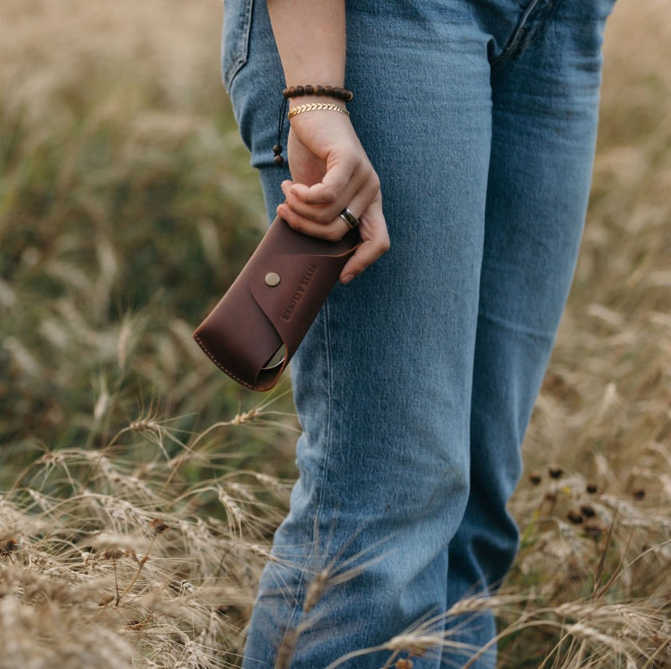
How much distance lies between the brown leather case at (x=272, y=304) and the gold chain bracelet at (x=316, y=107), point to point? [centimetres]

16.6

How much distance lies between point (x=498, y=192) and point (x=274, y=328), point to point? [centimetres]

29.8

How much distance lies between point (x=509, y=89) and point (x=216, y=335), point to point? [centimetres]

36.5

